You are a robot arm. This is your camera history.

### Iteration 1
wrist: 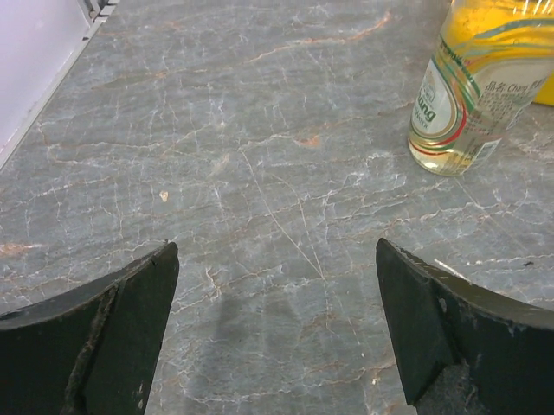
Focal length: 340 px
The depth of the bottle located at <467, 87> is 192 mm.

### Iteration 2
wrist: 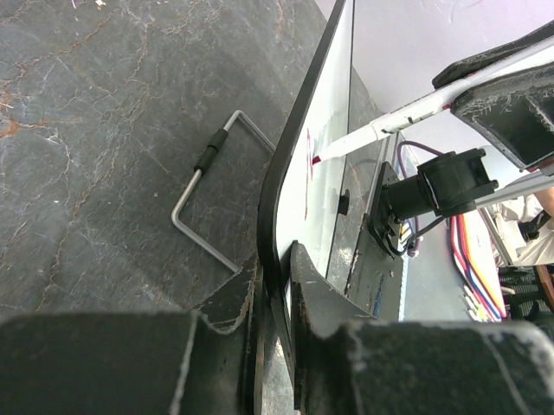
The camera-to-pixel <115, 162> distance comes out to 221 mm.
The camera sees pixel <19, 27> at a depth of 202 mm.
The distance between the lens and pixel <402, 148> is 753 mm.
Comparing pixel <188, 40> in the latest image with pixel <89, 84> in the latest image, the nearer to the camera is pixel <89, 84> in the latest image.
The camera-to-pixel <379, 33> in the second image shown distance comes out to 672 mm.
